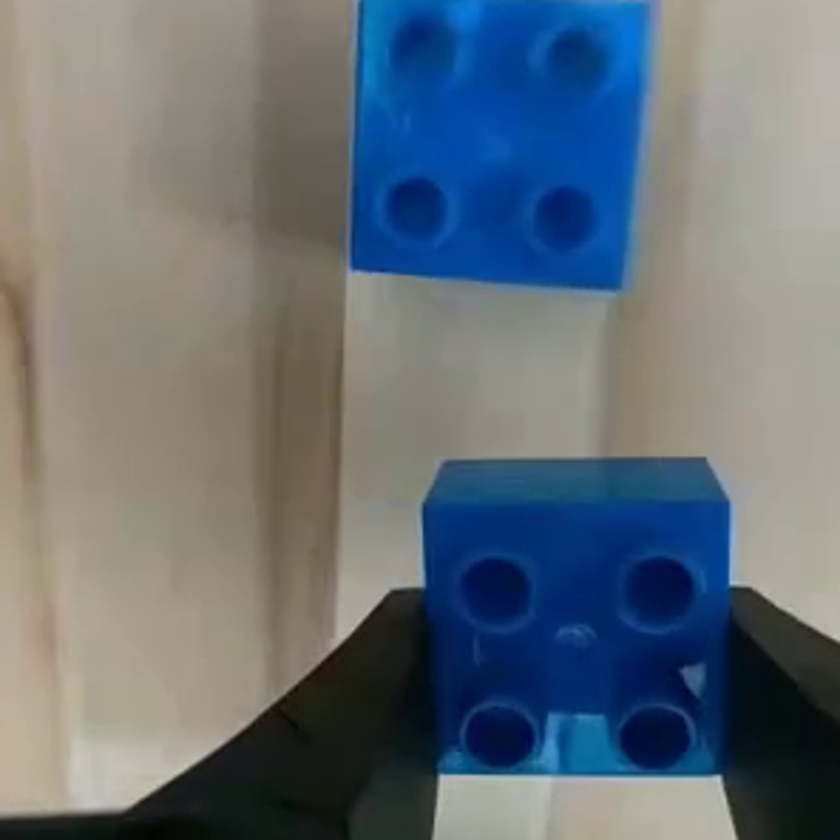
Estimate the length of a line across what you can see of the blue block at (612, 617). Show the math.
Actual size ≈ 3.0 cm
Opposite edges: (429, 617), (727, 617)
Size in pixels = 727 - 429 = 298 px
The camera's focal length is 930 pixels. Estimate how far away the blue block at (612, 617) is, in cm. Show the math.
Depth = focal length × actual size / size in pixels = 930 × 3.0 / 298 = 9.4 cm
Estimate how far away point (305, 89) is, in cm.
11.7
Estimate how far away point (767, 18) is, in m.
0.112
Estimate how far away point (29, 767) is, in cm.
14.7
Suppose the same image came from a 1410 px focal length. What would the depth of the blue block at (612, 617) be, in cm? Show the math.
Depth = focal length × actual size / size in pixels = 1410 × 3.0 / 298 = 14.2 cm
